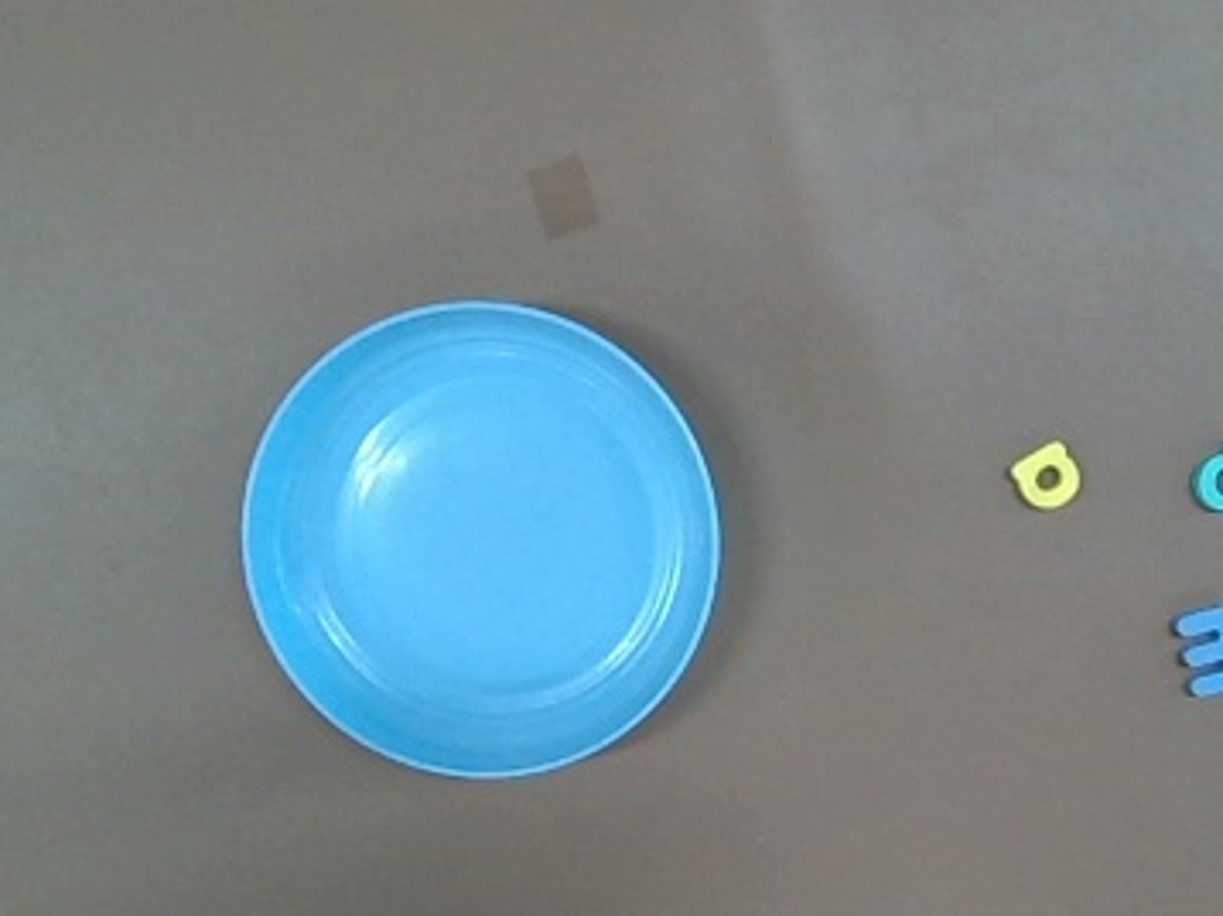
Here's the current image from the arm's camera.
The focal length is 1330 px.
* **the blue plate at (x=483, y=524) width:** 19.8cm
